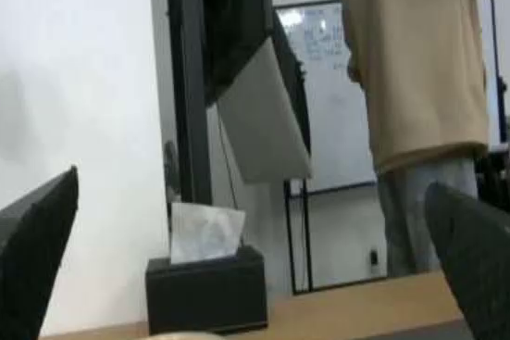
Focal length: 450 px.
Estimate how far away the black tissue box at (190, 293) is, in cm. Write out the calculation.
Actual span ≈ 19.7 cm
Edge pixels: (147, 297), (265, 288)
Span in pixels = √((265 - 147)² + (297 - 288)²) = 118 px
Depth = focal length · actual span / span in pixels = 450 · 19.7 / 118 = 75.1 cm
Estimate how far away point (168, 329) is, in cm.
74.0
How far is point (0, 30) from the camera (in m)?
0.867
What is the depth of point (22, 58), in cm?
87.2
